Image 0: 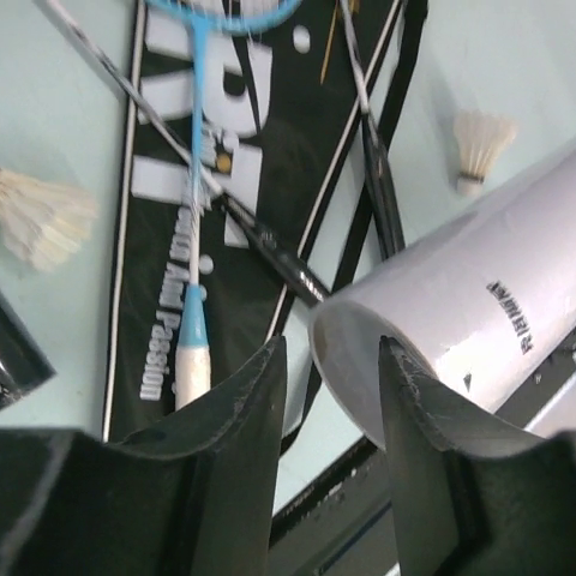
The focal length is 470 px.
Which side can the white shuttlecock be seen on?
left
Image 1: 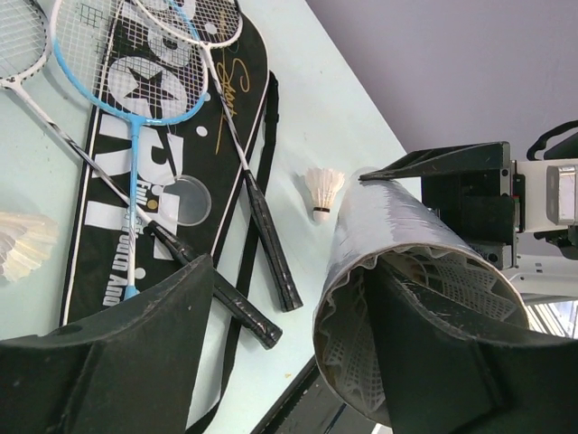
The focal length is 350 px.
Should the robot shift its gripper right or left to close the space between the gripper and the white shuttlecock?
left
